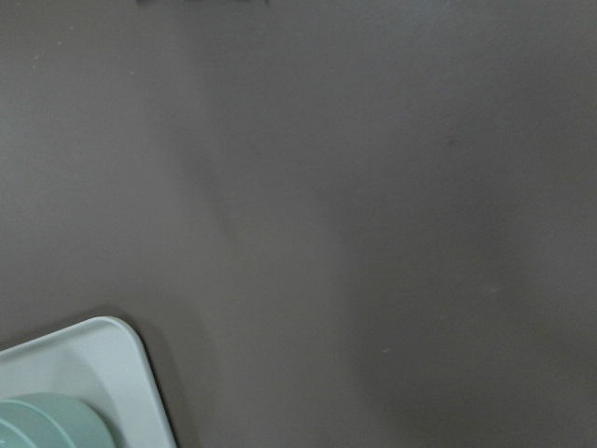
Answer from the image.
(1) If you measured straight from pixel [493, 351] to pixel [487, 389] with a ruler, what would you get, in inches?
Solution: 1.0 in
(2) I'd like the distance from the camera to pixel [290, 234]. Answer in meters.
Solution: 0.300 m
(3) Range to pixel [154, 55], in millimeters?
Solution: 324 mm
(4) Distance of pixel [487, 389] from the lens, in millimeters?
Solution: 267 mm
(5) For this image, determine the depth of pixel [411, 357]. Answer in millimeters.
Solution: 280 mm
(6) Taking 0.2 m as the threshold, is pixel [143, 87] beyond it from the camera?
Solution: Yes
